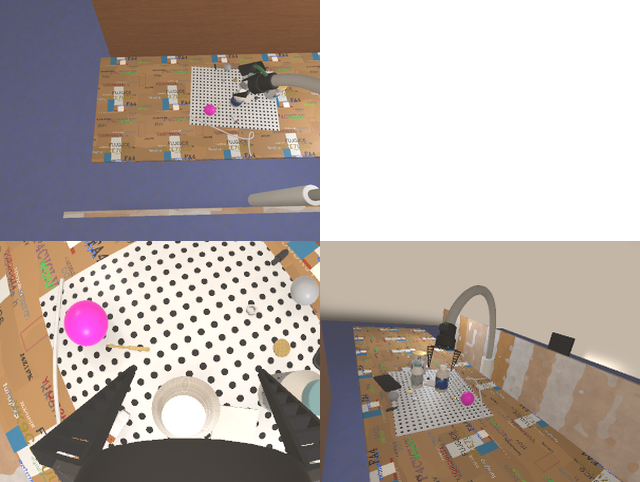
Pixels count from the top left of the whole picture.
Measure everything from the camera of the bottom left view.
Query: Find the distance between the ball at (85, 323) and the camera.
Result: 24.0 cm.
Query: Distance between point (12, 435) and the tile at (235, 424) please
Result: 33.8 cm.
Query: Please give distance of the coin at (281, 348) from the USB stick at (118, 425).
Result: 22.3 cm.
